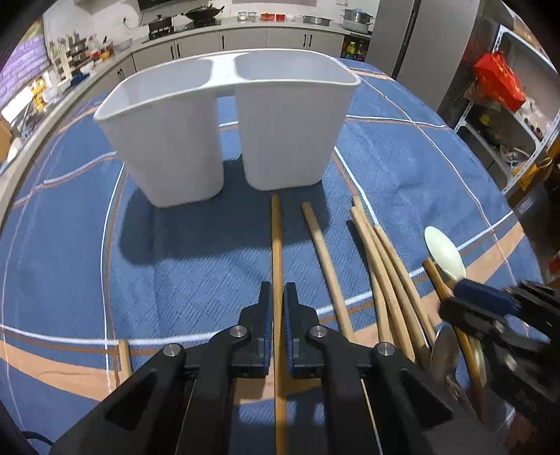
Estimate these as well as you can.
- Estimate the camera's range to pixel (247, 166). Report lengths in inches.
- Pixel (247, 166) sits about 5.8 inches away.
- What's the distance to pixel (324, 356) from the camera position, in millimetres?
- 65 millimetres from the camera.
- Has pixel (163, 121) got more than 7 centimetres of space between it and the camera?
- yep
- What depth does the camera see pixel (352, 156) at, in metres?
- Roughly 0.191 metres.
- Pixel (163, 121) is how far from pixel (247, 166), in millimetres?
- Around 71 millimetres, point to point.
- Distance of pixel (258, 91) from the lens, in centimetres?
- Close to 9.1 centimetres.
